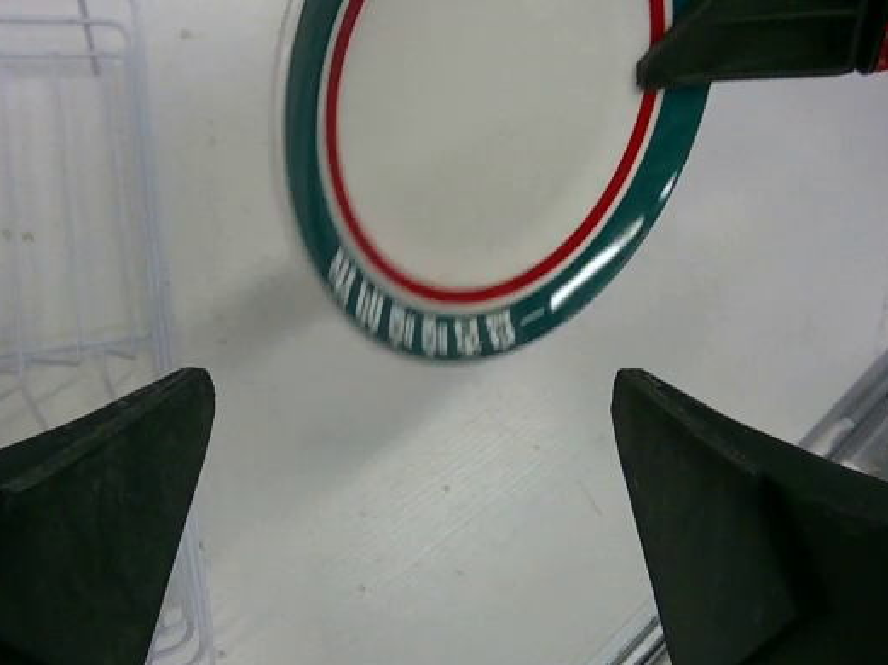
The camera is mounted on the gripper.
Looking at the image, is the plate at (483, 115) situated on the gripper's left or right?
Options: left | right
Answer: right
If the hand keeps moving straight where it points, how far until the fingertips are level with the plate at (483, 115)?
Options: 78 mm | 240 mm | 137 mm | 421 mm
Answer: 137 mm
